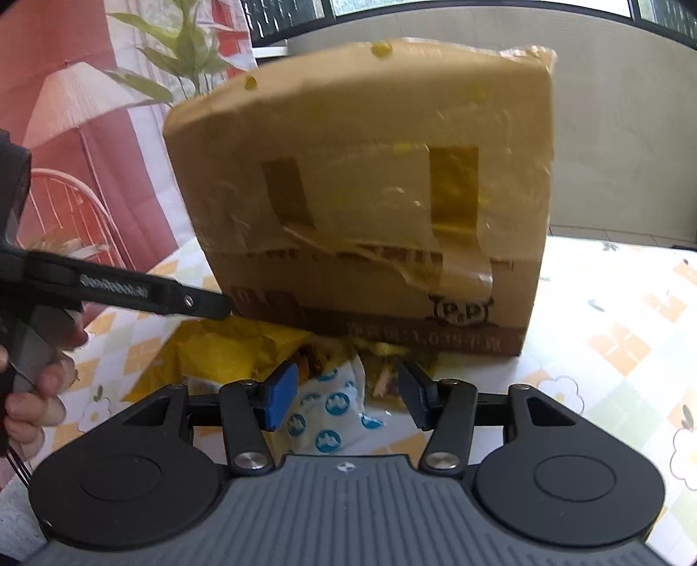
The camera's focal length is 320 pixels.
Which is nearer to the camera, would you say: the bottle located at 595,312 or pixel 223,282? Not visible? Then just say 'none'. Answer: none
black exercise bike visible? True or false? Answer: False.
Let me check the distance from pixel 576,358 to pixel 387,132. [centimetres] Answer: Looks like 23.0cm.
Is a checked cloth in the frame? True or false? Answer: True.
What's the camera's distance to pixel 215,331? [centimetres] Answer: Its depth is about 22.1cm.
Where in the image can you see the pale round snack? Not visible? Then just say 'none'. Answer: none
Find a taped cardboard box. Give the pixel, then the depth in centimetres. Not visible? Then just say 'none'. Answer: 370,196, 19.4cm
